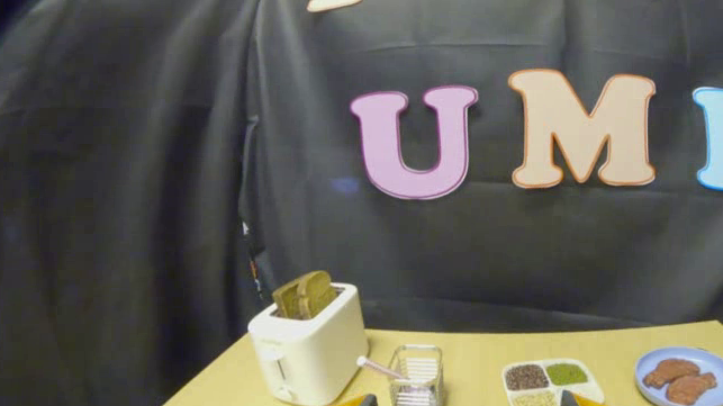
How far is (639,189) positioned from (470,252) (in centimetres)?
43.5

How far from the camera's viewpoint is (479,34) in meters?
0.760

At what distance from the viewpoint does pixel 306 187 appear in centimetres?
94.9

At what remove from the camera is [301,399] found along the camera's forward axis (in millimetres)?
485

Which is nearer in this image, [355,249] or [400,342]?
[400,342]

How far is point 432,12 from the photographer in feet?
2.612

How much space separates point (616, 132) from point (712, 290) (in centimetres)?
51.5

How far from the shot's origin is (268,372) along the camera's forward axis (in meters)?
0.497

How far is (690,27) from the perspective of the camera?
555 mm

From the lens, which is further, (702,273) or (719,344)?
(702,273)

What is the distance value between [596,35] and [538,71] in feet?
0.634

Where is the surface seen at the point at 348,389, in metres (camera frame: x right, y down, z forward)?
(-0.042, 0.342, 0.535)

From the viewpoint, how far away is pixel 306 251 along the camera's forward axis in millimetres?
965

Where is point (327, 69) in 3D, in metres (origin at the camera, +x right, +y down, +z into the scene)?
(-0.110, -0.394, 0.903)

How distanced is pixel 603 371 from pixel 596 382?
5.6cm

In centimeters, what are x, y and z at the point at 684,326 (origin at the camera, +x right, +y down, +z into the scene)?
(65.9, 28.4, 50.6)

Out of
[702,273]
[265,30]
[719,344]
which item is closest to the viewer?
[719,344]

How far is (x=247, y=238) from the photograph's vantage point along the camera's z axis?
0.985 metres

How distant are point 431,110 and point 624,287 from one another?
0.665 m

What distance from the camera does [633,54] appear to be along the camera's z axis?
0.629 m

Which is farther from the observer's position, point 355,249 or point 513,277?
point 355,249

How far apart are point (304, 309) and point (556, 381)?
413 mm

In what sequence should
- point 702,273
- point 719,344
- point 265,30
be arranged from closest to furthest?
1. point 719,344
2. point 702,273
3. point 265,30
